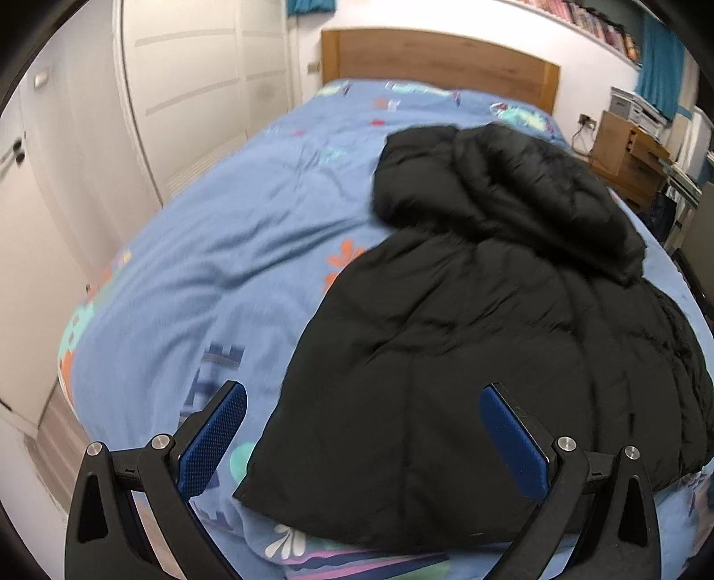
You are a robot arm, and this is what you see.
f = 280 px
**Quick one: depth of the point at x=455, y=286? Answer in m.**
0.257 m

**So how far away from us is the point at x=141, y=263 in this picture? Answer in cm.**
33.0 cm

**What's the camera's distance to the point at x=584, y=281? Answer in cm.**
24.6 cm

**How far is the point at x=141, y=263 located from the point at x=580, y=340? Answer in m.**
0.586 m

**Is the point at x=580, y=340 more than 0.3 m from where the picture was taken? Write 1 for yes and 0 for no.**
0

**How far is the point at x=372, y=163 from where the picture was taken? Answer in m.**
0.523 m

